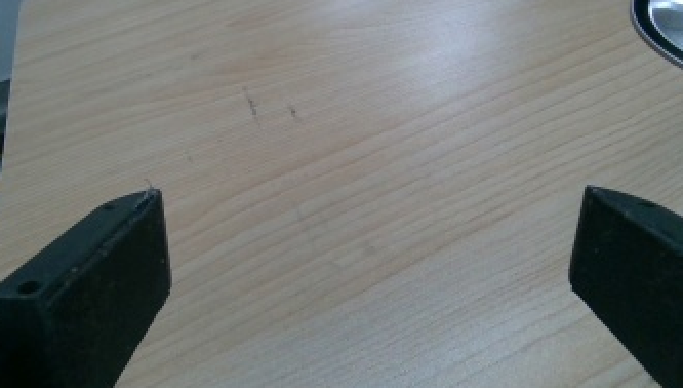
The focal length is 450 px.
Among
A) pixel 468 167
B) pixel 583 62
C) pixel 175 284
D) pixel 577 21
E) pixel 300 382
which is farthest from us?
pixel 577 21

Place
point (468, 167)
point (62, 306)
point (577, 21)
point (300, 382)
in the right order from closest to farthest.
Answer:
point (62, 306), point (300, 382), point (468, 167), point (577, 21)

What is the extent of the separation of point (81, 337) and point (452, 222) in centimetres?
16.0

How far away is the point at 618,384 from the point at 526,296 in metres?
0.039

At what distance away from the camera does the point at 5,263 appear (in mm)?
212

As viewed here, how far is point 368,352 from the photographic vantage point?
0.168m

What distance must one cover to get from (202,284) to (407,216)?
0.096m

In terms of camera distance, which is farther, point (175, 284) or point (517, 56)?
point (517, 56)

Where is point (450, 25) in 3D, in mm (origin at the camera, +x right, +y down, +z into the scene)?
(71, -110, 292)

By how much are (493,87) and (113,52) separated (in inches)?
10.49

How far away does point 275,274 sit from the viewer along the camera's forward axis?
0.192 meters

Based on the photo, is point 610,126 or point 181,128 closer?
point 610,126

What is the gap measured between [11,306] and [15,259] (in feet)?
0.643

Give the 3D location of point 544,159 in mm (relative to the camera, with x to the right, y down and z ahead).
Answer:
(97, -17, 216)

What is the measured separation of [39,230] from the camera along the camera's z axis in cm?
22.2

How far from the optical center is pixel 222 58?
298 millimetres

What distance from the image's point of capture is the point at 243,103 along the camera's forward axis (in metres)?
0.266

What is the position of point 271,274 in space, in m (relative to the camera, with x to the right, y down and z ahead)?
(-0.030, 0.035, 0.193)

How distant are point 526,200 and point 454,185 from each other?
0.032m

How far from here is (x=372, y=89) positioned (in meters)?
0.261

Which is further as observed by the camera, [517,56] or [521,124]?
[517,56]

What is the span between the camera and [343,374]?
0.538 feet

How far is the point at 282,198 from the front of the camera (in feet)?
0.715
